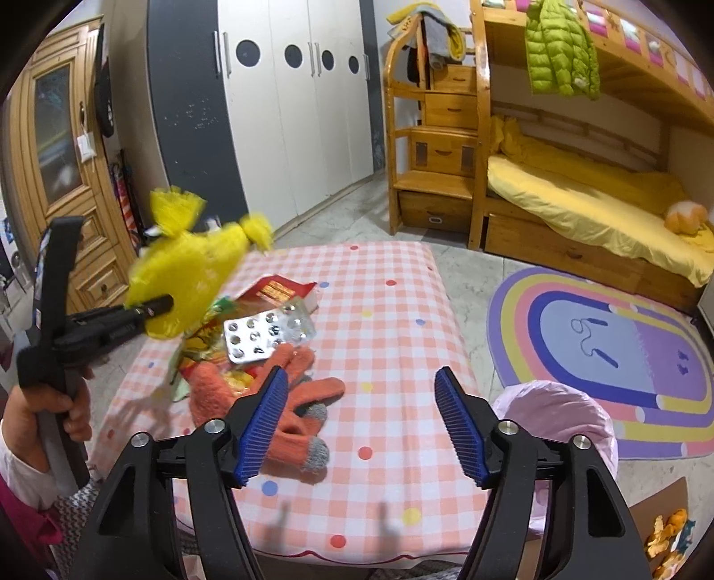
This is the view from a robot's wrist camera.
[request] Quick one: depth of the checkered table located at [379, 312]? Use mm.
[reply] 348
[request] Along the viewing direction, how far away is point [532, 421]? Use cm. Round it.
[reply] 43
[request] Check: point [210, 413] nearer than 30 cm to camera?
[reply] yes
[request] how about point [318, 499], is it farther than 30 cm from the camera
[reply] no
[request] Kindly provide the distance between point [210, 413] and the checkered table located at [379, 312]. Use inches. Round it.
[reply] 9
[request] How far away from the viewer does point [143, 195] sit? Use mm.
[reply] 959
